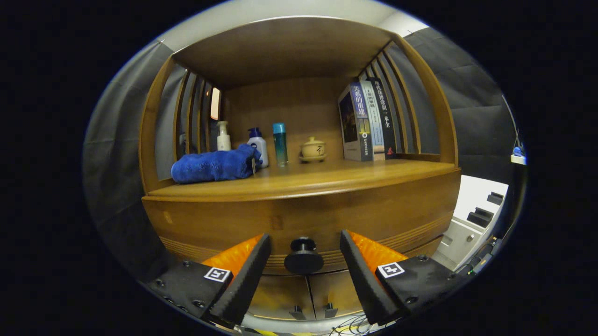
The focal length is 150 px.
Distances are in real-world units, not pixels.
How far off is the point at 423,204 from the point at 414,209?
0.80 inches

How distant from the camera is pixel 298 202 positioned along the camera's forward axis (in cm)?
16.3

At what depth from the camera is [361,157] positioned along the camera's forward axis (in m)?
0.36

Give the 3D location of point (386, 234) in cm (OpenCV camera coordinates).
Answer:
(11.8, 9.8, 17.7)

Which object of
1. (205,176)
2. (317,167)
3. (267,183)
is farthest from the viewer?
(317,167)

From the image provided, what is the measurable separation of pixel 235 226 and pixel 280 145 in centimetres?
31.7

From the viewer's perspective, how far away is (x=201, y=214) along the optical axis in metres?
0.17

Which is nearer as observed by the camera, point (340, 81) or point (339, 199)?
point (339, 199)

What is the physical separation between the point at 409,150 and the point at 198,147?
0.54 meters

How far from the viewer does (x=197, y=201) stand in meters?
0.16

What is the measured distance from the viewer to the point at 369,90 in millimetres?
315

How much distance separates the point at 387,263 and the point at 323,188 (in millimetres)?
110

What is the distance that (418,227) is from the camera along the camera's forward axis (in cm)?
17.9

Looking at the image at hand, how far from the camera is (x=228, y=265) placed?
78mm

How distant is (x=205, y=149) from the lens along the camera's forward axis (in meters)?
0.39

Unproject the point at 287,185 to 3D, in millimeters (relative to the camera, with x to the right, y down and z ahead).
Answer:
(-18, 14, 178)

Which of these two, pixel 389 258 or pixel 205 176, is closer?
pixel 389 258
